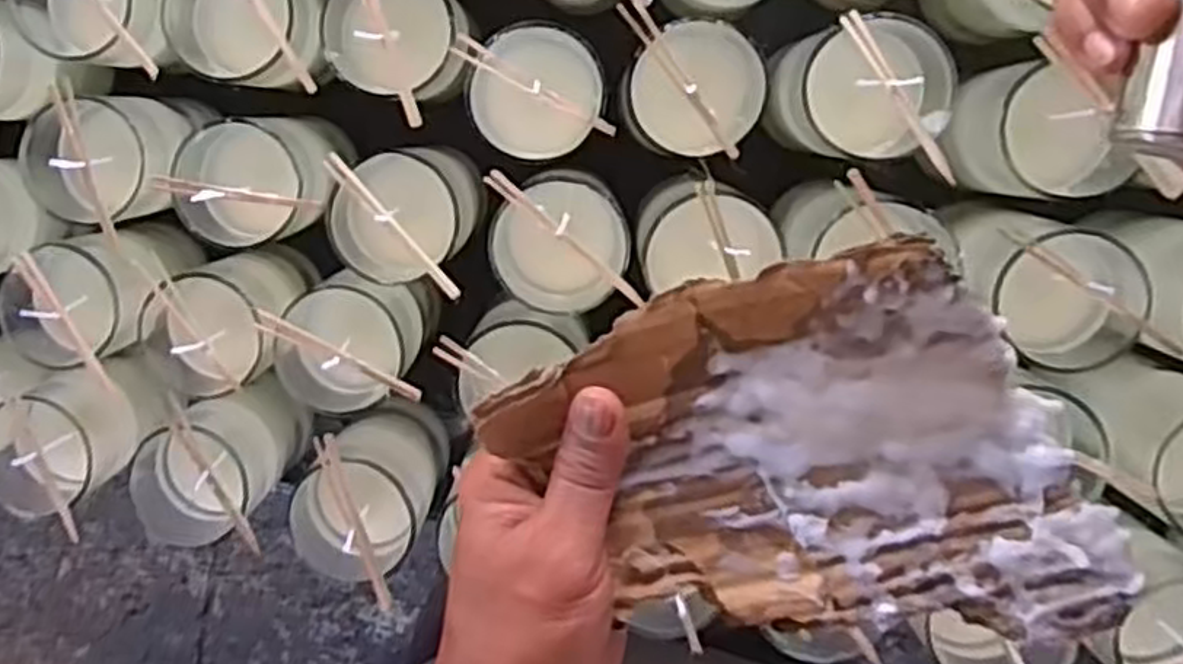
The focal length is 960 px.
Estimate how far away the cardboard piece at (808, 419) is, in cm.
32.1
